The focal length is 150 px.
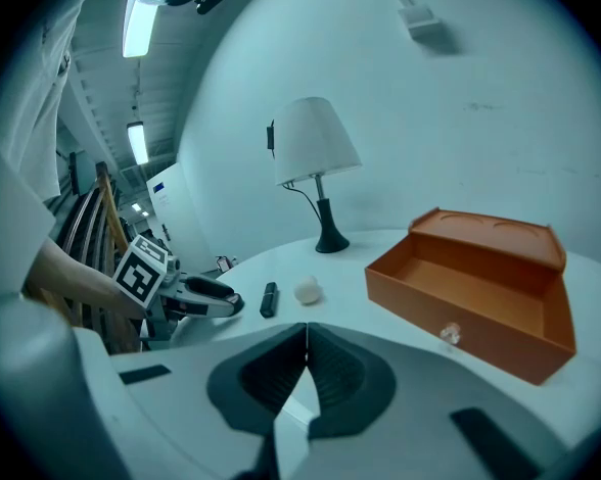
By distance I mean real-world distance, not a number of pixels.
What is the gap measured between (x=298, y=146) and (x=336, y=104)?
0.293 m

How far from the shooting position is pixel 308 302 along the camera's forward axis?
24.3 centimetres

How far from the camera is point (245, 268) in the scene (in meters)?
0.454

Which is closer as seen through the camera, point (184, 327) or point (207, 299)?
point (207, 299)

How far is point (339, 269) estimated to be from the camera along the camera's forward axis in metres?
0.316

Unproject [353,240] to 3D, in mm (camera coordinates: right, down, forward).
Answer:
(154, 1, 435)

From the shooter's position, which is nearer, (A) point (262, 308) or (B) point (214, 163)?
(A) point (262, 308)

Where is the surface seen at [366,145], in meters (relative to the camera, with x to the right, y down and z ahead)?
(0.191, -0.281, 0.392)

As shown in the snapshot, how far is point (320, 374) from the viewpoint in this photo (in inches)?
3.17

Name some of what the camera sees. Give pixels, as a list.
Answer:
- clear knob [450,334]

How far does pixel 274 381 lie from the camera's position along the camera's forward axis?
2.58 inches

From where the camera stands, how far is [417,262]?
0.234 metres

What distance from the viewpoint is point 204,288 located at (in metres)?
0.275

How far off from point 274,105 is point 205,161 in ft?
3.482

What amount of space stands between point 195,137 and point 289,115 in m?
1.641

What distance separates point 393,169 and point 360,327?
413 mm

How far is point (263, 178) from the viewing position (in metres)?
0.772

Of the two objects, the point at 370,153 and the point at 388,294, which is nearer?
the point at 388,294
